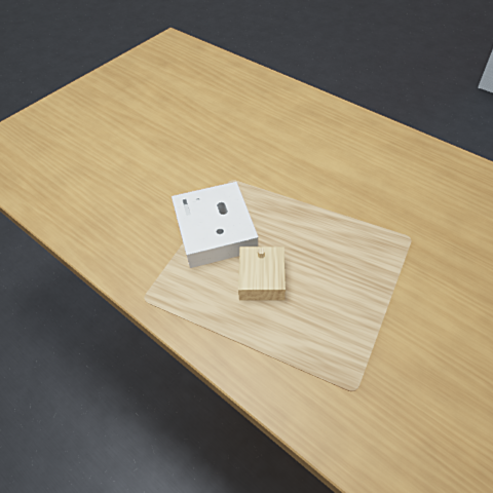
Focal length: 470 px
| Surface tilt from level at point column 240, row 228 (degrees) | 0° |
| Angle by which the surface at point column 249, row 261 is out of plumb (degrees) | 90° |
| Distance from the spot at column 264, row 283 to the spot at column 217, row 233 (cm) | 11.9 cm |
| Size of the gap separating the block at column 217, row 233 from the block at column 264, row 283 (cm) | 0.5 cm |
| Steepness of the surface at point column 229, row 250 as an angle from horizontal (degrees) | 89° |
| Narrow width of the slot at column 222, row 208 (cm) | 1.4 cm |
